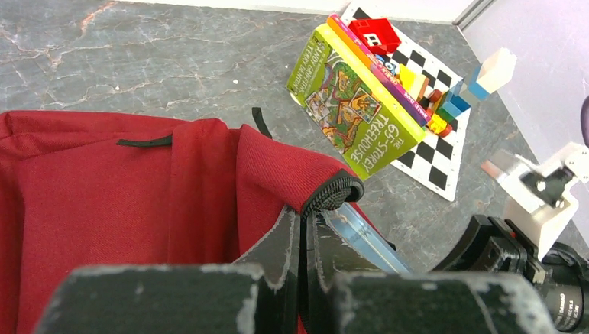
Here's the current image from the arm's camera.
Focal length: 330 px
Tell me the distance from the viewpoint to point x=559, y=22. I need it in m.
Close to 0.667 m.
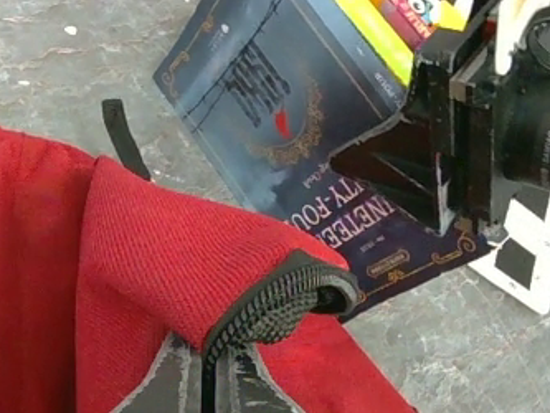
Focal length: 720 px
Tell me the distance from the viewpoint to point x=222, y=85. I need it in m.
Close to 0.458 m.
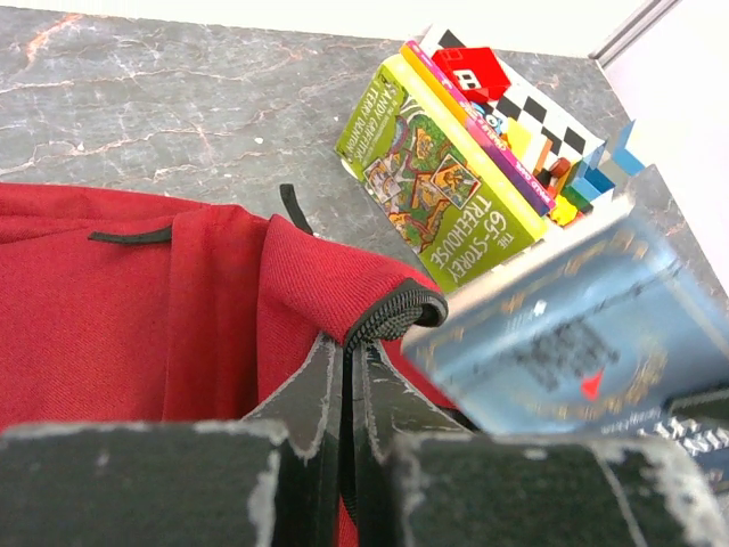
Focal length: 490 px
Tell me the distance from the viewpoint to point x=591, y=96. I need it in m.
Close to 0.783 m.
